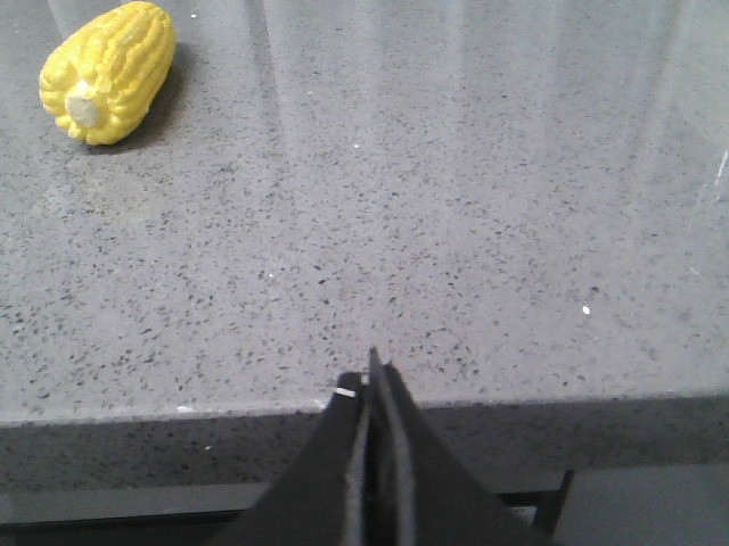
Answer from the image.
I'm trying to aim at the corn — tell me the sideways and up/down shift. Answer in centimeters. 13.1 centimetres left, 5.7 centimetres up
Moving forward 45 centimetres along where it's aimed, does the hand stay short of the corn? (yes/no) no
